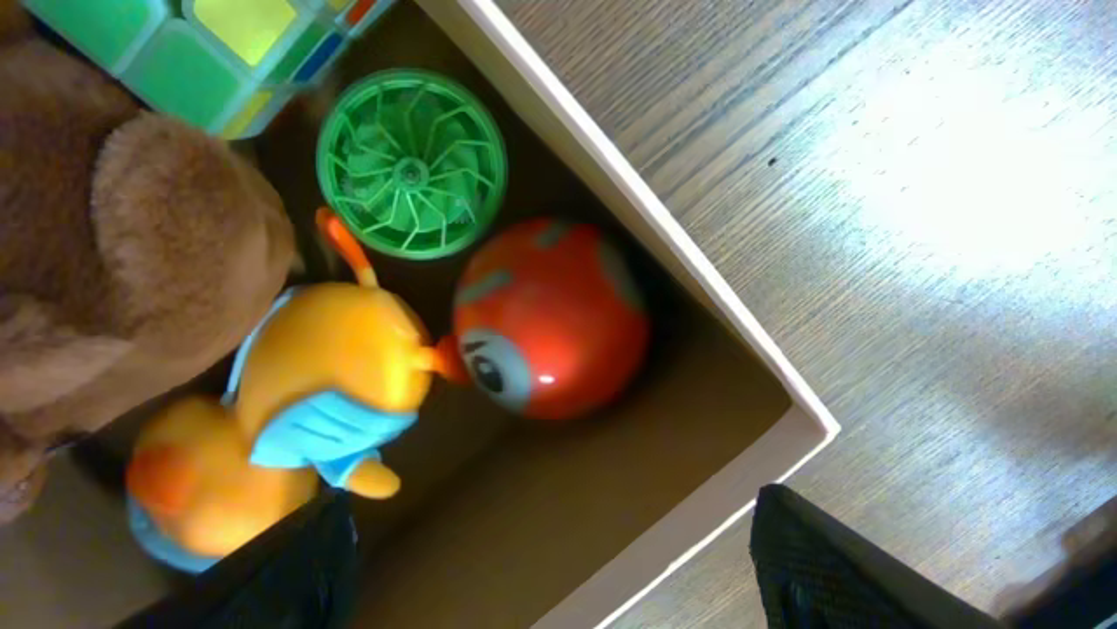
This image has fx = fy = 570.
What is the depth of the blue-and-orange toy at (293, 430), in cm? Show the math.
Actual size ≈ 10.0 cm
Opposite edges: (183, 568), (398, 300)
Size in pixels = √((398 - 183)² + (568 - 300)²) = 344 px
Depth = focal length × actual size / size in pixels = 570 × 10.0 / 344 = 16.6 cm
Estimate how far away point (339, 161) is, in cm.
15.6
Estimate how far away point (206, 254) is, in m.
0.11
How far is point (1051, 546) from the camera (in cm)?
29.9
